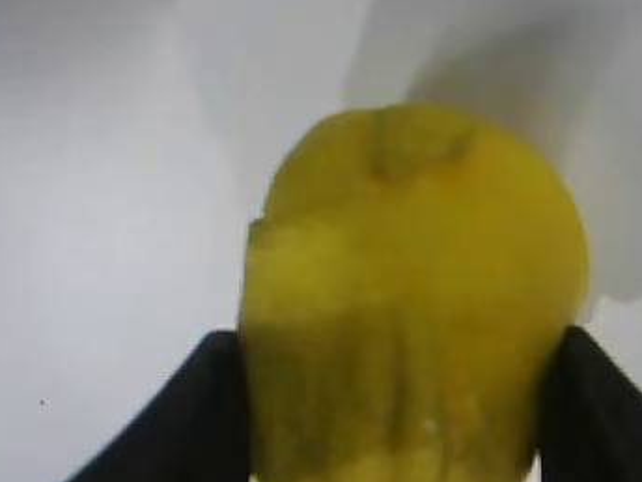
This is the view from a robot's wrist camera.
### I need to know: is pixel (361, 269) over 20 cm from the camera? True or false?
false

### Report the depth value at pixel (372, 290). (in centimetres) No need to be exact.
11 cm

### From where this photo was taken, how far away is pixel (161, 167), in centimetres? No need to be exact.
17 cm

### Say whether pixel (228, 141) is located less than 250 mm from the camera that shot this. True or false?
true

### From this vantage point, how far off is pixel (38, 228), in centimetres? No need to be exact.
19 cm

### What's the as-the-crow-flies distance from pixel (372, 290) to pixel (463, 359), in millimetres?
13 mm

